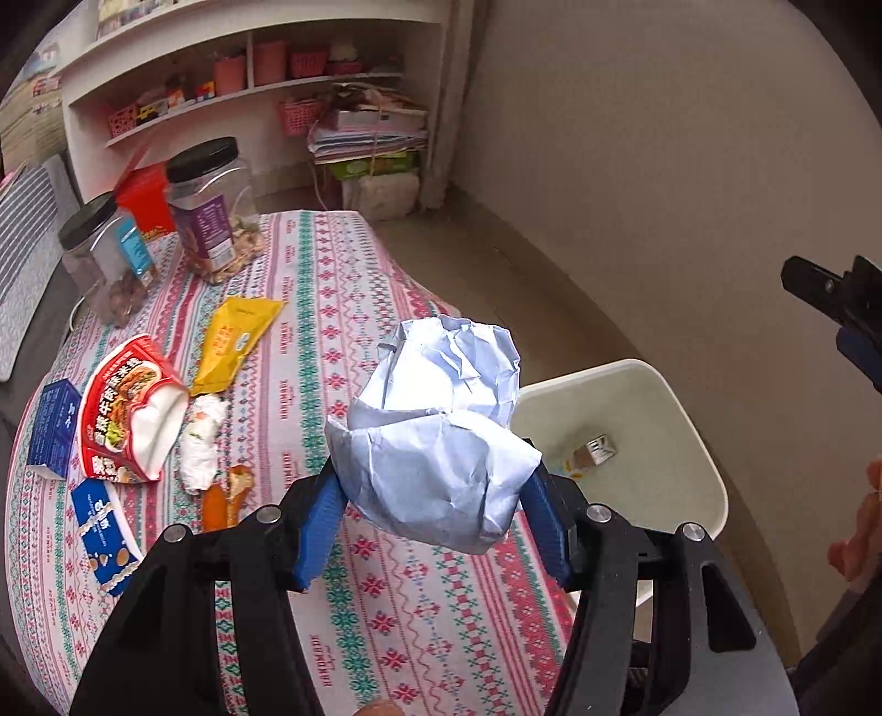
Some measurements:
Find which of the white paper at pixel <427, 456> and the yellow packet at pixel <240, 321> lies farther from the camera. yellow packet
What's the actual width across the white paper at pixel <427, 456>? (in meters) 0.063
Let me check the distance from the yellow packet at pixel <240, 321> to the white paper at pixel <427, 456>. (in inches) 12.0
